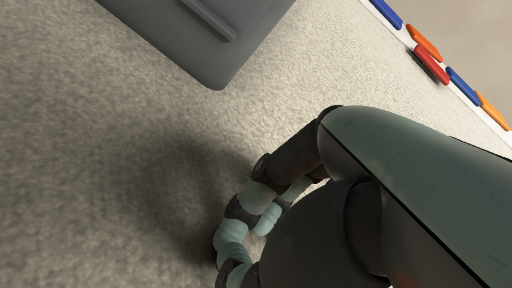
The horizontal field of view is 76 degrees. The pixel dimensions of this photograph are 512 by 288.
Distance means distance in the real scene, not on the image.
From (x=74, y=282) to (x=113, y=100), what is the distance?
0.098 metres

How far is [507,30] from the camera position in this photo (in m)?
1.751

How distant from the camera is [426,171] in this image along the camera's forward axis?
2.60 inches

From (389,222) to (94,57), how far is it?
18.8cm

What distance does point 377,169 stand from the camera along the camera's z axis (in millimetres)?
78

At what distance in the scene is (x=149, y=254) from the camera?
0.490 ft

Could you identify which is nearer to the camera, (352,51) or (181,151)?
(181,151)

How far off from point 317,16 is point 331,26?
3.0 centimetres

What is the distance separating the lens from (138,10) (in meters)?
0.218

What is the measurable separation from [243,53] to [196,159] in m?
0.079

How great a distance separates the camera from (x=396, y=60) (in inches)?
25.32

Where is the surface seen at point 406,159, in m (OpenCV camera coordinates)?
(0.033, 0.003, 0.072)

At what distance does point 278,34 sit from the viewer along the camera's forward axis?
37.2 cm

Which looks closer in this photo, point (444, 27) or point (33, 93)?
point (33, 93)

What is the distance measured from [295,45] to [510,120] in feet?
7.354

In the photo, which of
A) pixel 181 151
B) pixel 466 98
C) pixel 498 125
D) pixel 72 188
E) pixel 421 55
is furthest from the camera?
pixel 498 125

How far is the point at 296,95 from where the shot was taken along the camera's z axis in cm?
31.7

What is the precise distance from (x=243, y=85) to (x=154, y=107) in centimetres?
9.2

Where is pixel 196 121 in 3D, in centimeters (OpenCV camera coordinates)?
(-3.9, -1.5, 21.5)

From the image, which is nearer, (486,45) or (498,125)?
(498,125)

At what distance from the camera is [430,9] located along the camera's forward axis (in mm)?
1782

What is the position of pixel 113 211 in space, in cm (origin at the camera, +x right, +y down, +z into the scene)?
(-6.5, 3.1, 15.0)

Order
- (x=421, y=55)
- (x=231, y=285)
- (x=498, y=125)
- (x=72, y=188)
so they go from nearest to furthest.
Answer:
(x=231, y=285), (x=72, y=188), (x=421, y=55), (x=498, y=125)
